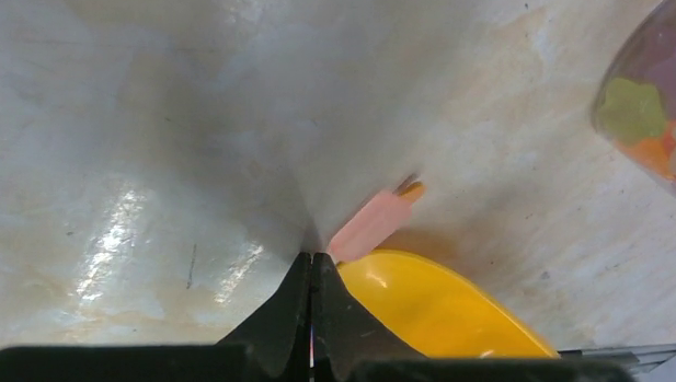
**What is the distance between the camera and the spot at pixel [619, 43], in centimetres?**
13.7 centimetres.

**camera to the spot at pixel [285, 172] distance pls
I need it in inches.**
4.7 inches.

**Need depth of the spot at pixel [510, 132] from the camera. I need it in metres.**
0.145 metres.

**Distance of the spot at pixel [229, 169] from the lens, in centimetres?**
11.0 centimetres.

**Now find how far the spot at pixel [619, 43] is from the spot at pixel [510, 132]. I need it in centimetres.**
3.7 centimetres.

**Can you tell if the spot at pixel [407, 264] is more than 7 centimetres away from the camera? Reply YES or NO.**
YES.

